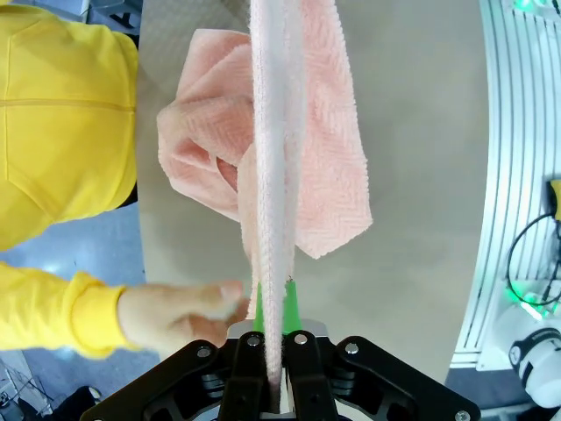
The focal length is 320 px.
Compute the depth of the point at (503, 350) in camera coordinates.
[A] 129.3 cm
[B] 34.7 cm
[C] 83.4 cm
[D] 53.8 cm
[D]
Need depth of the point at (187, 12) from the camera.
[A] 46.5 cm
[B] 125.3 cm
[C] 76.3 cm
[A]
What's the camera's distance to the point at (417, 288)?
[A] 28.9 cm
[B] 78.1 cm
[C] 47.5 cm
[C]
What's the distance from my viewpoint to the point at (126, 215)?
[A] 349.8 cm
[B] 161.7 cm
[B]
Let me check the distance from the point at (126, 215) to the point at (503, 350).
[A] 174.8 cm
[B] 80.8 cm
[A]
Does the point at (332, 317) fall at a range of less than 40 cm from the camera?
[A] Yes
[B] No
[B]
